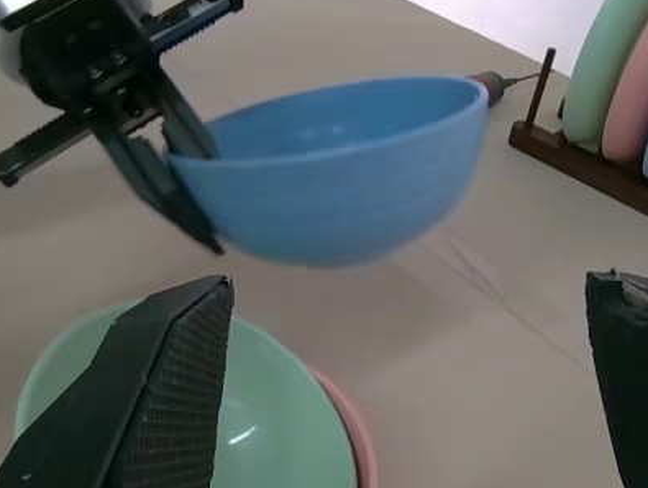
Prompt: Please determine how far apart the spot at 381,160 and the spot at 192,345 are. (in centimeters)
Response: approx. 15.3 cm

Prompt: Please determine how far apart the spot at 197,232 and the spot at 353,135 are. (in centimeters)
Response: approx. 12.7 cm

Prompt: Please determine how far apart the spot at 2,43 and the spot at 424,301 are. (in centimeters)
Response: approx. 27.6 cm

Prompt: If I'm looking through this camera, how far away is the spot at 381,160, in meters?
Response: approx. 0.226 m

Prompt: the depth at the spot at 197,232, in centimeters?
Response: approx. 27.7 cm

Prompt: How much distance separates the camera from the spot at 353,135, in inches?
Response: approx. 14.4 in

